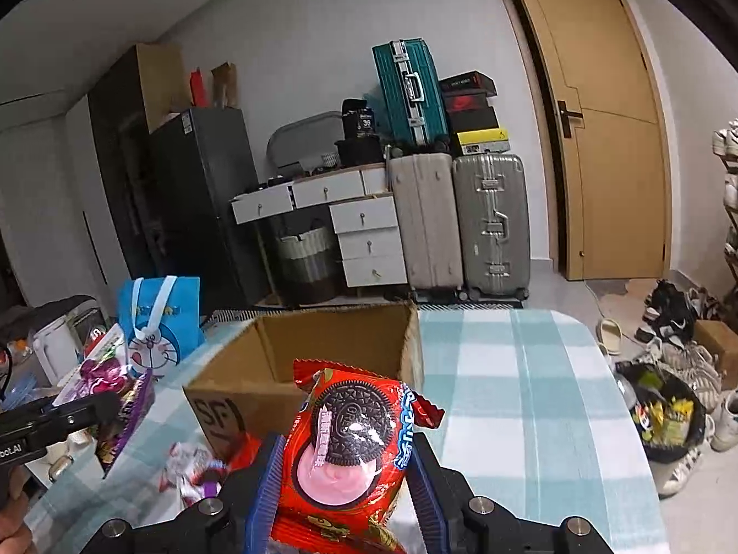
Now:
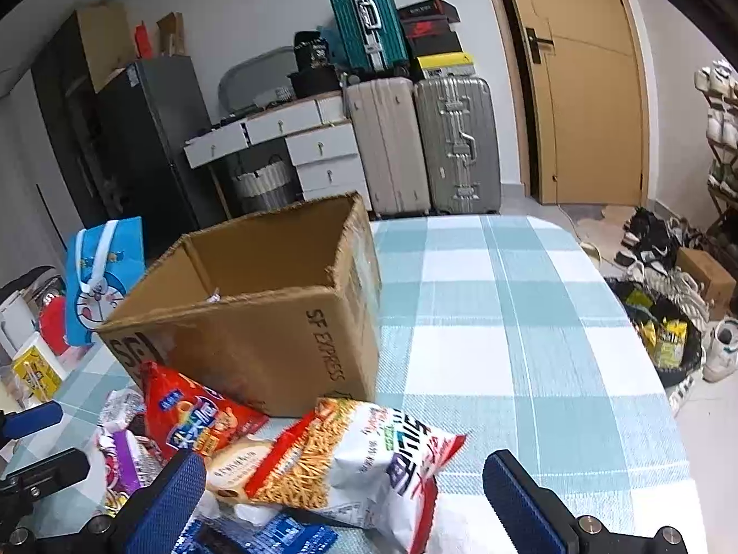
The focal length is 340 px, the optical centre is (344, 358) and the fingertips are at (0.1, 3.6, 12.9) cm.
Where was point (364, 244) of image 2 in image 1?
[417, 347]
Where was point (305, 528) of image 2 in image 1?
out of view
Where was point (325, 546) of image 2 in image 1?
out of view
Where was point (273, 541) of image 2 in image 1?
out of view
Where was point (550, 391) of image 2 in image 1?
[554, 475]
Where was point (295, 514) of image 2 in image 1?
out of view
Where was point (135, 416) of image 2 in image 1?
[206, 470]
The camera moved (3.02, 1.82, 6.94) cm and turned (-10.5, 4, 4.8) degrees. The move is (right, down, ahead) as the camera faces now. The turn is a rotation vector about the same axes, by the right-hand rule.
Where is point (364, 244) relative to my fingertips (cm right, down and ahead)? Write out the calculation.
Match in image 1: (417, 347)
Lens distortion: too large to triangulate
Depth: about 26.5 cm
Right of the camera: about 1.6 cm
Down from the camera: about -9.3 cm
Offset = (right, down, depth) - fingertips = (1.6, -9.3, 26.5) - (0.1, 3.6, 12.9) = (1.5, -12.9, 13.6) cm
Is that point where the fingertips would close? no
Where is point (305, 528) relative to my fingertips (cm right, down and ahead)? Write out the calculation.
Match in image 1: out of view, so can't triangulate
Depth: about 17.9 cm
Right of the camera: about -2.3 cm
Down from the camera: about 9.9 cm
Offset = (right, down, depth) - fingertips = (-2.3, 9.9, 17.9) - (0.1, 3.6, 12.9) = (-2.4, 6.3, 5.0) cm
Is that point where the fingertips would close? no
